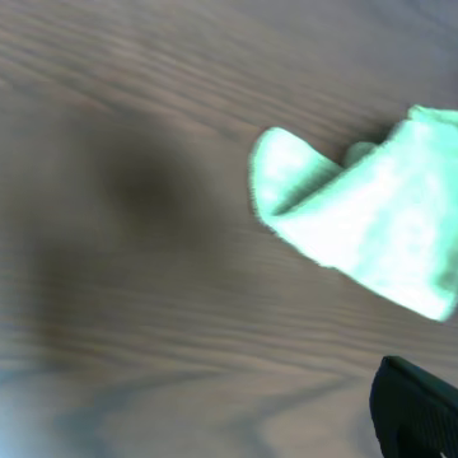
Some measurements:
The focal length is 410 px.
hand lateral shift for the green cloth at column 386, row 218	17 centimetres right
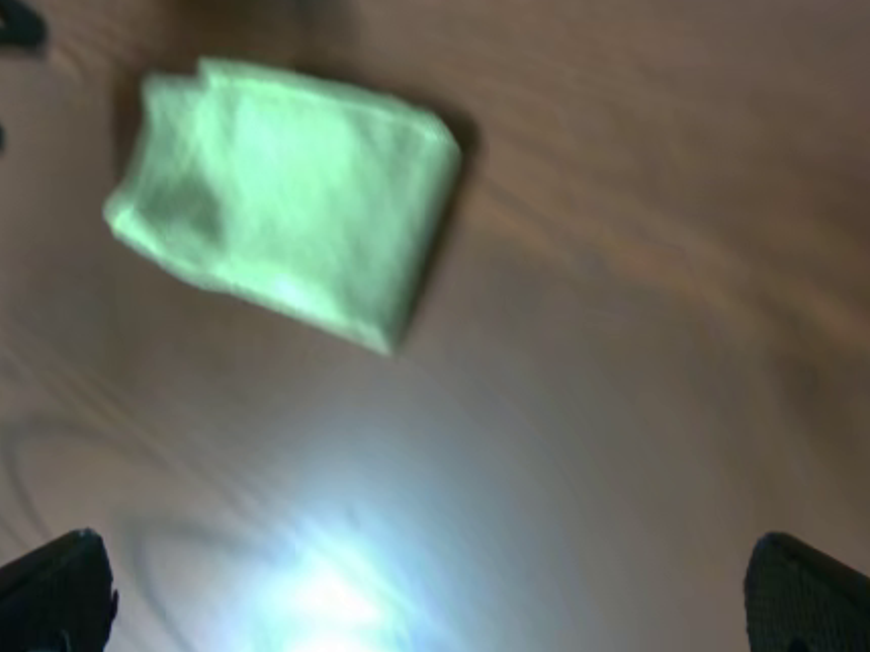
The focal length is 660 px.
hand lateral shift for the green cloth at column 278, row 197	7 centimetres left
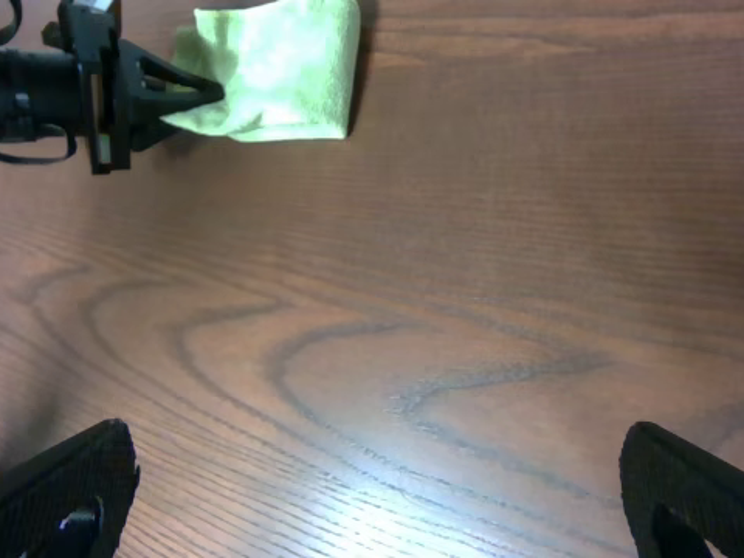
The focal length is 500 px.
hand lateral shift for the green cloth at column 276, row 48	7 centimetres left
